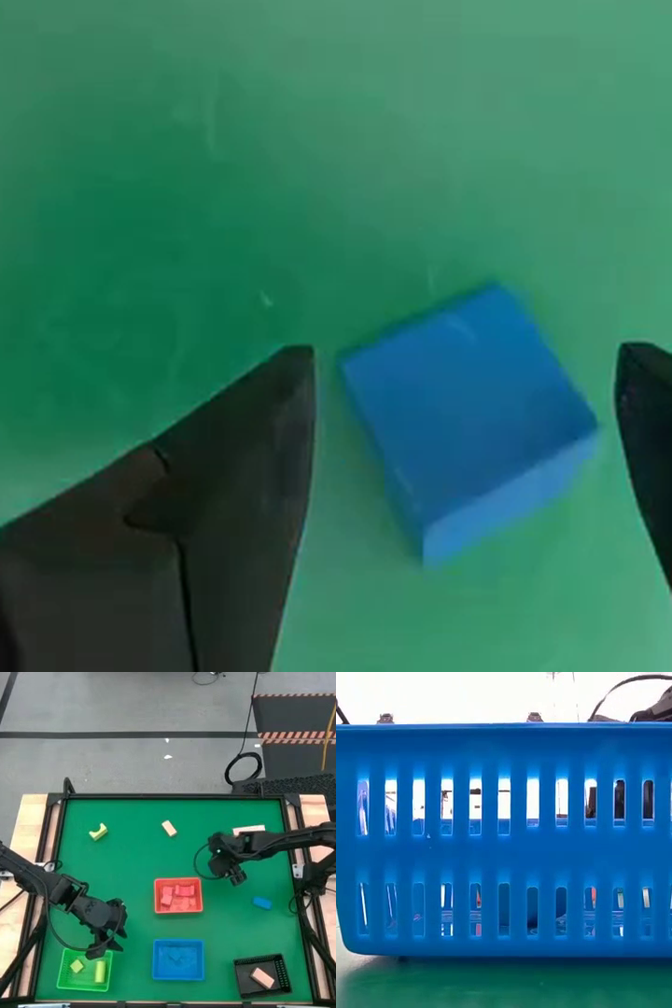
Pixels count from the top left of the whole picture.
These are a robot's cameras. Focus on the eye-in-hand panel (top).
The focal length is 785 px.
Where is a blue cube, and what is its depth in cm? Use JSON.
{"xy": [472, 416], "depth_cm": 11.9}
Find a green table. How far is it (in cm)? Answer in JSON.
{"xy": [95, 90], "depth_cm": 10.9}
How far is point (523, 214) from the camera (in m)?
0.131
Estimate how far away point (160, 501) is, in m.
0.063
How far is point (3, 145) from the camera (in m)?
0.107
